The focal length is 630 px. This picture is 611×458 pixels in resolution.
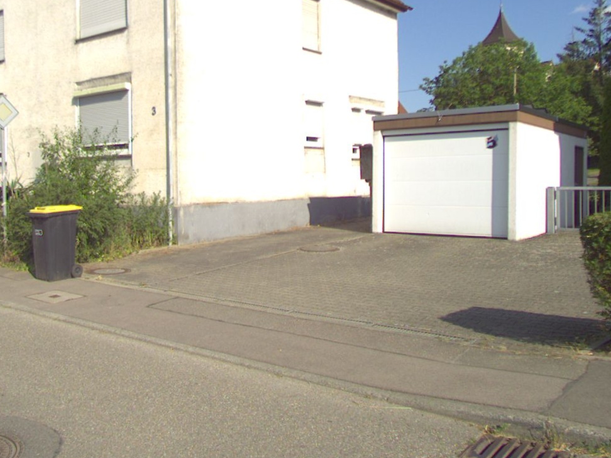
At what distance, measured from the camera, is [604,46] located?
75069 mm

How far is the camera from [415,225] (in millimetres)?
13804

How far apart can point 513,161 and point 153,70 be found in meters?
7.28

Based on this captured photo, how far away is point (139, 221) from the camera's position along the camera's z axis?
12.1 meters

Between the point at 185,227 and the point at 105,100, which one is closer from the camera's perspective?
the point at 185,227

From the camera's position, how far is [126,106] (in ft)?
43.3

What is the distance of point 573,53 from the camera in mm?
76796

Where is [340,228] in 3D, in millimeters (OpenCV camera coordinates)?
(858, -32, 16778)

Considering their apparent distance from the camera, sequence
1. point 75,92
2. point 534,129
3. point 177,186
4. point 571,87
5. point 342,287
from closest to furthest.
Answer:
point 342,287
point 177,186
point 534,129
point 75,92
point 571,87

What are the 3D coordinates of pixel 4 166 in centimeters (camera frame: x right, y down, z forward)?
(-822, -164, 1611)

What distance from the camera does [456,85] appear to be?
70046 millimetres

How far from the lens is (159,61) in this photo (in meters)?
12.5

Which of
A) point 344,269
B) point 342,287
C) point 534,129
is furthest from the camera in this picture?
point 534,129

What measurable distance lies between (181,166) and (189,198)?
67cm

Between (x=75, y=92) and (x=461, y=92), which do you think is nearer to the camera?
(x=75, y=92)

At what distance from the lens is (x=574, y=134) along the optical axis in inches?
633

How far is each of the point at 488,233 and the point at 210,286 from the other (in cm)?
638

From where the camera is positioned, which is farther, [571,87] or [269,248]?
[571,87]

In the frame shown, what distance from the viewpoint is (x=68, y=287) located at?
346 inches

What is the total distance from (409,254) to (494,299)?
12.1 ft

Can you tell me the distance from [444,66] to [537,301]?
66400 mm

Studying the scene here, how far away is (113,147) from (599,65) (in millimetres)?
73808

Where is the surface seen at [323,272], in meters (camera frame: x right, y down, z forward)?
(0.25, 0.64, 9.93)
